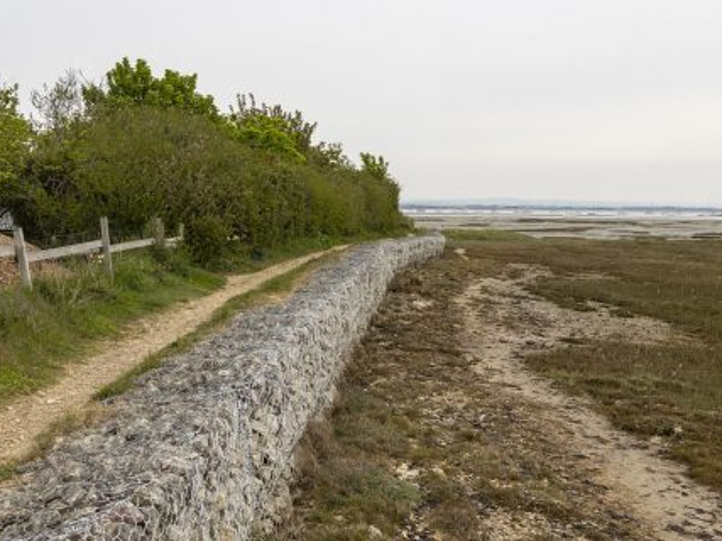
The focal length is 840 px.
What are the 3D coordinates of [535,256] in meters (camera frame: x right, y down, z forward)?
(8.91, -0.74, 43.74)

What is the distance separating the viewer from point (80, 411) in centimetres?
754

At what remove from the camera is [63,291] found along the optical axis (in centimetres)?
1220

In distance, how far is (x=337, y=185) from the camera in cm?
4233

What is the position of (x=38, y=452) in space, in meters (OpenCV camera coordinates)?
(-2.49, 1.40, 6.38)

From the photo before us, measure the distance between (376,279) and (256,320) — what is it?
399 inches

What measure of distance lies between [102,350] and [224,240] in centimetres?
1105

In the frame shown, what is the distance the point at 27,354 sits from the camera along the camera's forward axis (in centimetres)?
955

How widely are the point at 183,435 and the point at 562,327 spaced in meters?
16.3

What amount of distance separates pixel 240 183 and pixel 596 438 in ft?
50.8

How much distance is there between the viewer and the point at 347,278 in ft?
55.1

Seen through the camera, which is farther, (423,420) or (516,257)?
(516,257)

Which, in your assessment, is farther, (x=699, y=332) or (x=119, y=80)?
(x=119, y=80)

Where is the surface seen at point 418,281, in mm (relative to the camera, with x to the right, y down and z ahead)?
(1847, 359, 27482)

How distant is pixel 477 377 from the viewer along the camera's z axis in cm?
1484

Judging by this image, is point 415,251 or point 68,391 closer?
point 68,391

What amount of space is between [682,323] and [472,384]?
9.18 metres

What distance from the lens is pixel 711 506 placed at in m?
9.25

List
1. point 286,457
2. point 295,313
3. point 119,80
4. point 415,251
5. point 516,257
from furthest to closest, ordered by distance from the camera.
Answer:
point 119,80 > point 516,257 > point 415,251 > point 295,313 > point 286,457

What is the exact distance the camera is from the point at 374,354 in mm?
16323

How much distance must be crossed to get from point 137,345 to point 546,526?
588cm

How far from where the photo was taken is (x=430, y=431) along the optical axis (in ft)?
36.7

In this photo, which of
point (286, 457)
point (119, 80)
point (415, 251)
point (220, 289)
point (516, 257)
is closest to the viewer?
point (286, 457)
